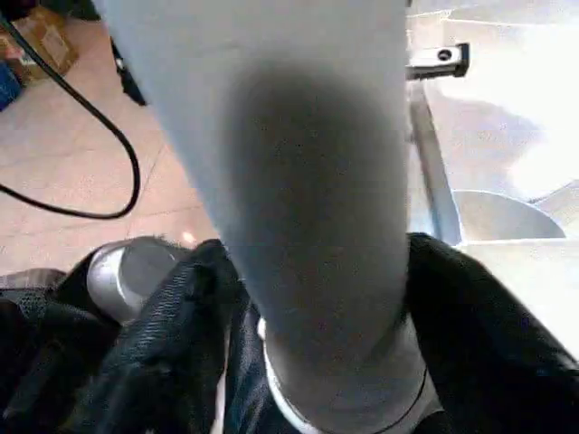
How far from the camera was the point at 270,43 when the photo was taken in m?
0.049

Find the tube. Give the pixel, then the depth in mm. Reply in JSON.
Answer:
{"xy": [308, 182], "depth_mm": 60}

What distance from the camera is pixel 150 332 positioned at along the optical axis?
2.72 inches
